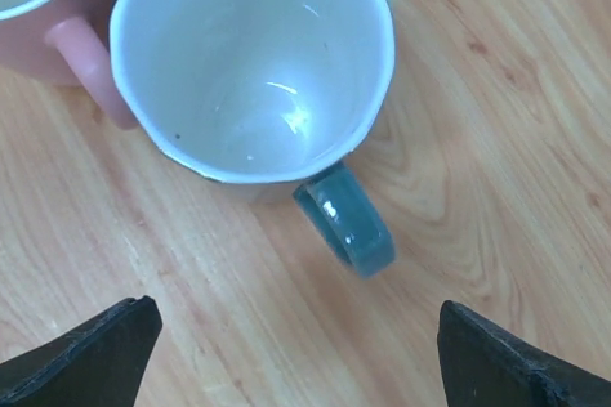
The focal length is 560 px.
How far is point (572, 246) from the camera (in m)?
0.277
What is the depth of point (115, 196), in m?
0.269
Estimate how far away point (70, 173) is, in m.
0.269
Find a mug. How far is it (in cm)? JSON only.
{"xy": [252, 35], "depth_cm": 21.4}
